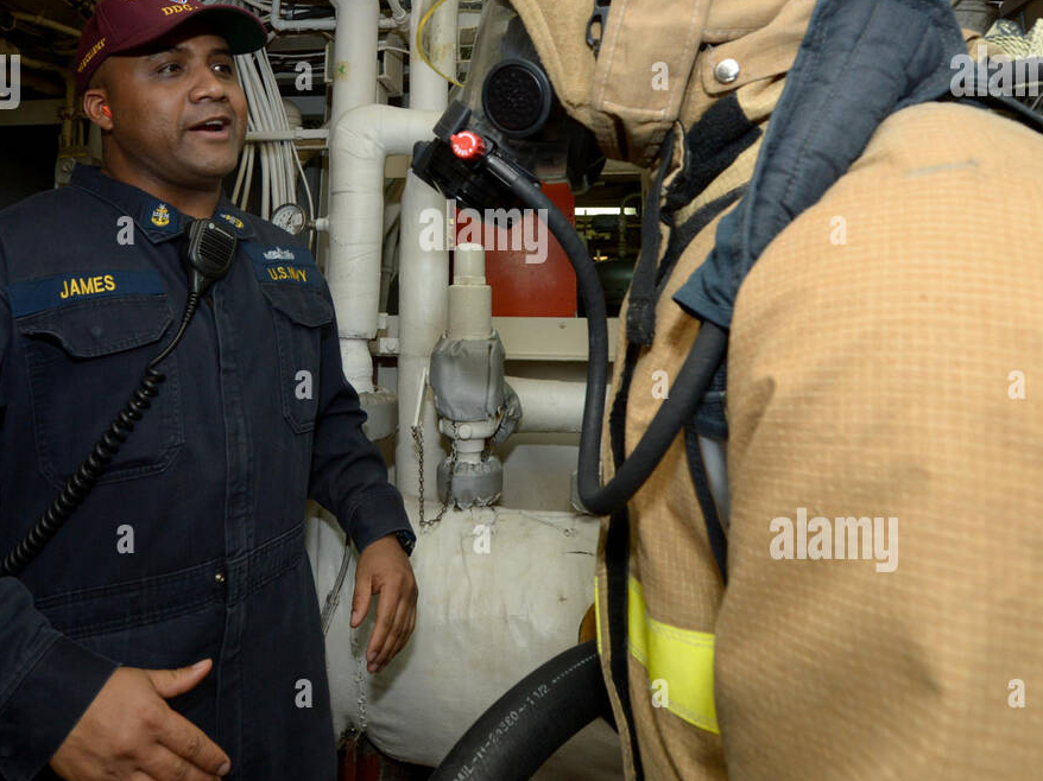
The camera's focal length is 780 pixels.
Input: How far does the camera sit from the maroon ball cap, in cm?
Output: 94.8
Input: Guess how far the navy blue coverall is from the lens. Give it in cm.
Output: 80.9
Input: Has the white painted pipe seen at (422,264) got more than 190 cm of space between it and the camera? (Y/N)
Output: N.
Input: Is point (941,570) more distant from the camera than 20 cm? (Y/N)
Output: Y.
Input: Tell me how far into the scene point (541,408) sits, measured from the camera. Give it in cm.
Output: 134.8
